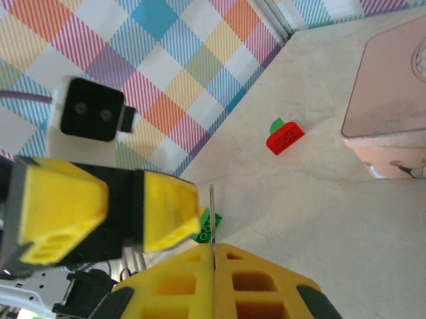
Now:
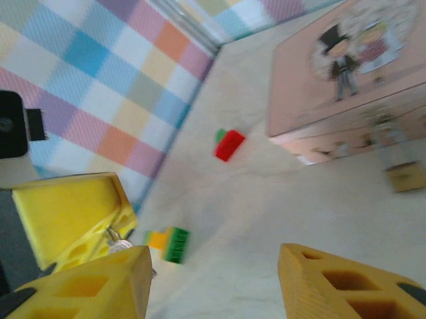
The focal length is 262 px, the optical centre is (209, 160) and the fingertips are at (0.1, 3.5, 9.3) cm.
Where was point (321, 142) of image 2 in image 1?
[409, 156]
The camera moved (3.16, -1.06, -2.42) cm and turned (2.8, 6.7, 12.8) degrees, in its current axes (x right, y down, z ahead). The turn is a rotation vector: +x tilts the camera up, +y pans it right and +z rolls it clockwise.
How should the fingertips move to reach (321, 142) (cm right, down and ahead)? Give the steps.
Same point in image 1: (409, 156)
Lens distortion: small
Corrected for the turn = (409, 156) rotated by (-2.8, -6.7, -12.8) degrees = (360, 131)
Shift in x = 360 − 321 = 39 px
Pixels from centre = 360 − 209 = 151 px
Depth = (focal length × move right − pixels from centre × move ahead) ÷ shift = (262 × 3.16 − 151 × (-2.42)) ÷ 39 = (827.92 − (-365.42)) ÷ 39 = 1193.34 ÷ 39 = 30.6 cm
Right of the camera = (x − centre x) × depth ÷ focal length = (321 − 209) × 30.6 ÷ 262 = 13.1 cm
Down from the camera = (y − centre y) × depth ÷ focal length = (142 − 160) × 30.6 ÷ 262 = -2.1 cm
From the fingertips = (right, down, depth) − fingertips = (13.1, -2.1, 30.6) − (0.1, 3.5, 9.3) = (13.0, -5.6, 21.3) cm
Between the fingers? no
